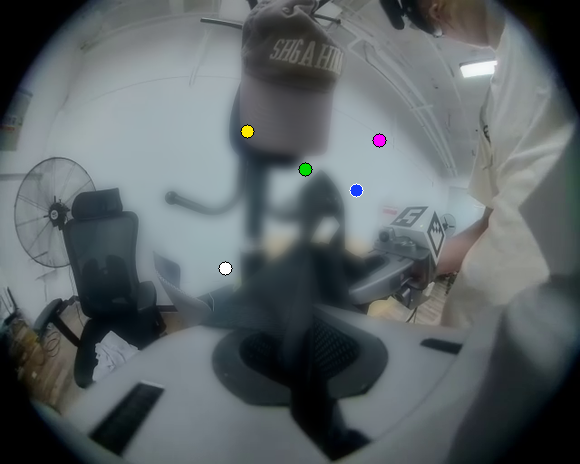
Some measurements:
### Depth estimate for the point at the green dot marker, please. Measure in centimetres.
The depth is 121.1cm.

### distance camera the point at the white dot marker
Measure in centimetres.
Estimated at 115.2cm.

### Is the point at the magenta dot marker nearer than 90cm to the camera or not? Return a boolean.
false

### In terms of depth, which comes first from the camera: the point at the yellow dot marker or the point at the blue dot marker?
The point at the yellow dot marker, by the look of it.

